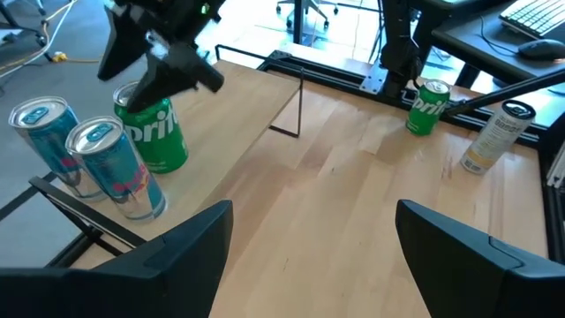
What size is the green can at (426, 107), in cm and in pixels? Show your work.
Real span ≈ 12.5 cm
Opposite edges: (414, 132), (441, 81)
Apparent span = √((441 − 414)² + (132 − 81)²) = 58 px
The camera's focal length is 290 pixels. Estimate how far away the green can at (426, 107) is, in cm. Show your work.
Depth = focal length × real span ÷ apparent span = 290 × 12.5 ÷ 58 = 62.5 cm
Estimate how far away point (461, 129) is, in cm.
69.5
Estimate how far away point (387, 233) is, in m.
0.513
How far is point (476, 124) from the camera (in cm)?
68.6
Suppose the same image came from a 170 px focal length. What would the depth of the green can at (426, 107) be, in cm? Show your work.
Depth = focal length × real span ÷ apparent span = 170 × 12.5 ÷ 58 = 36.6 cm
